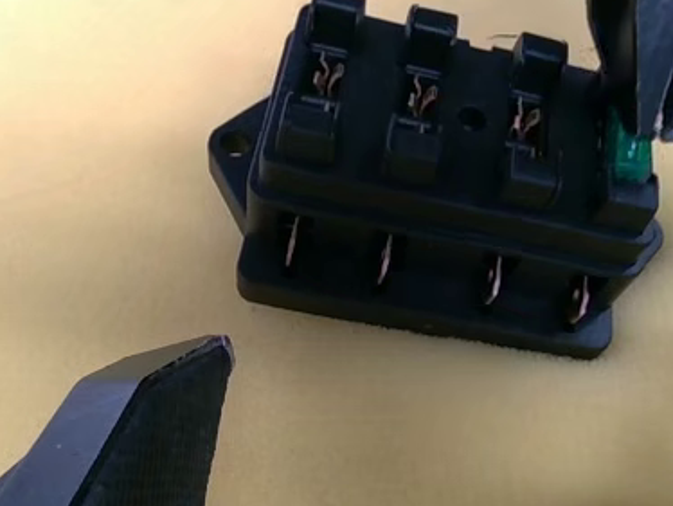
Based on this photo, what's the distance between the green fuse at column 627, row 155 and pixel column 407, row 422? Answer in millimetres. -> ~50 millimetres
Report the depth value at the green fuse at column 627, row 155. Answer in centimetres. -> ~9.5 centimetres
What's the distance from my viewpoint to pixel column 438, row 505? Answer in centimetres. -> ~9.9 centimetres
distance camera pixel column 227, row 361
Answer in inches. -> ~4.2 inches
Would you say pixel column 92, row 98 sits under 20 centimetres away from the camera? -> Yes
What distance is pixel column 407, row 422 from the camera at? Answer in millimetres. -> ~107 millimetres
